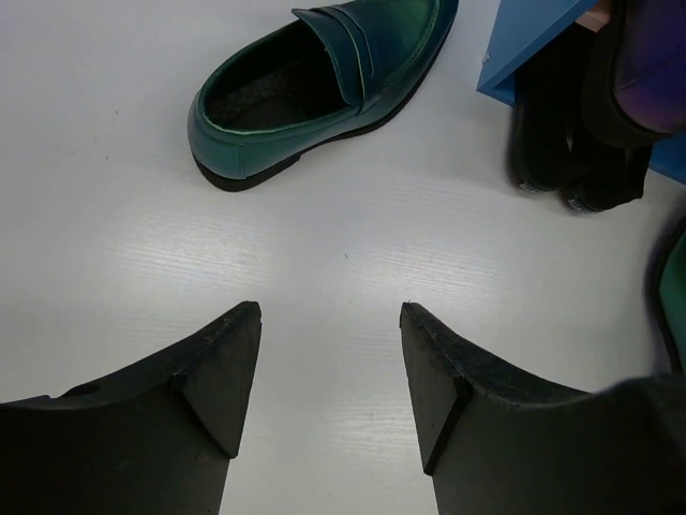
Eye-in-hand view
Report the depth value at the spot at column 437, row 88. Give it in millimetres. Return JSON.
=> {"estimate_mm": 439}
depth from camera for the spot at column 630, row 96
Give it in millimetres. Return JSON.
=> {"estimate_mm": 277}
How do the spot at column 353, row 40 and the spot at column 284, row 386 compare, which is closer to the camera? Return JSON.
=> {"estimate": "spot at column 353, row 40"}
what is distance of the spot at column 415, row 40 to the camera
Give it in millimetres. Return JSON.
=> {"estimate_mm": 380}
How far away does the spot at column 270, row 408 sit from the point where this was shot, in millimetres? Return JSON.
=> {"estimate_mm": 383}
